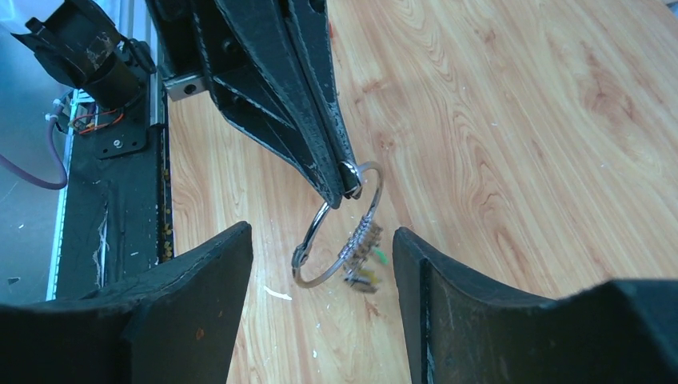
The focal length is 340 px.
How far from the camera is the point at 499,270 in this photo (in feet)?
1.159

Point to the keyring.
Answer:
[314,241]

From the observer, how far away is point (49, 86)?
516 mm

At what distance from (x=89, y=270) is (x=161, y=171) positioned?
140 mm

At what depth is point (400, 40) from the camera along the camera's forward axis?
1.607 ft

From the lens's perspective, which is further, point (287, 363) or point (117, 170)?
point (117, 170)

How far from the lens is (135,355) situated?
6.2 cm

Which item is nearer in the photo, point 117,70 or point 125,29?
point 117,70

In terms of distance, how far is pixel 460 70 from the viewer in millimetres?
459

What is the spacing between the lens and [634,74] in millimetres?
432

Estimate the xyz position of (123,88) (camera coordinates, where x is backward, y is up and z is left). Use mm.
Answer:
(-453, 135, 282)

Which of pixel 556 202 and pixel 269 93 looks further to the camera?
pixel 556 202

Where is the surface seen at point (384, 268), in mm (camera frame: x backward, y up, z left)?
(-365, -83, -52)

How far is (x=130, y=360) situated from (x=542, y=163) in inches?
17.27

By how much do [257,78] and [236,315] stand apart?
9.9cm

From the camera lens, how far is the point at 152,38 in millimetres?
541

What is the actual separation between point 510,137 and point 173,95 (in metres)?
0.383

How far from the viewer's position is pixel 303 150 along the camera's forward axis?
0.151m
